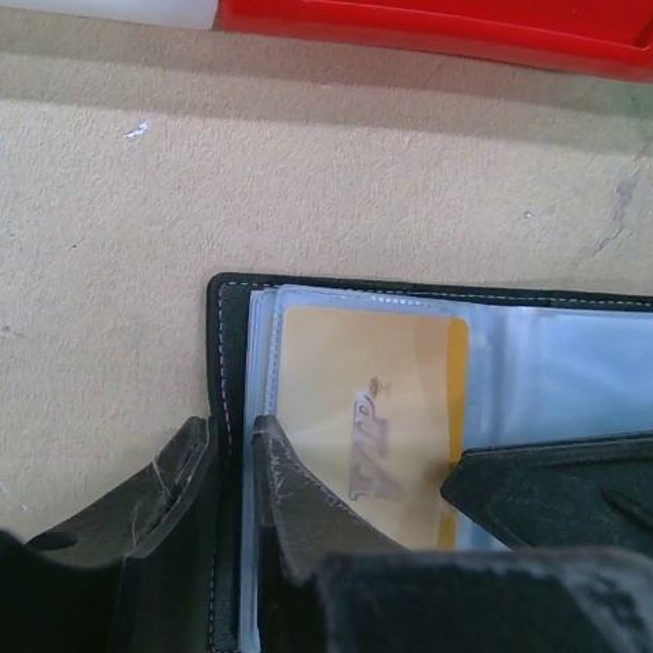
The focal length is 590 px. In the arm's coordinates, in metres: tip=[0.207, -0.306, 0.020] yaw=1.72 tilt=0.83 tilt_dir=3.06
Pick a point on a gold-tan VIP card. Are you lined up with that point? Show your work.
Gold-tan VIP card: pixel (370, 380)
Going straight down, the gripper lands at: (226, 422)
Gap right in the image ≈ 0.037 m
Gap up in the image ≈ 0.012 m
Image right, in the arm's axes = (cos(yaw), sin(yaw)) = (cos(1.72), sin(1.72)) = (-0.149, 0.989)
Image up, in the arm's axes = (-sin(yaw), cos(yaw)) = (-0.989, -0.149)
Move = gap right * image right + gap up * image up = 0.037 * (-0.149, 0.989) + 0.012 * (-0.989, -0.149) = (-0.017, 0.035) m
Target = tip + move = (0.207, -0.306) + (-0.017, 0.035) = (0.190, -0.271) m
Distance to move = sqrt((-0.017)^2 + 0.035^2) = 0.039 m
Lined up (within 0.02 m)? 0.039 >= 0.02, so no
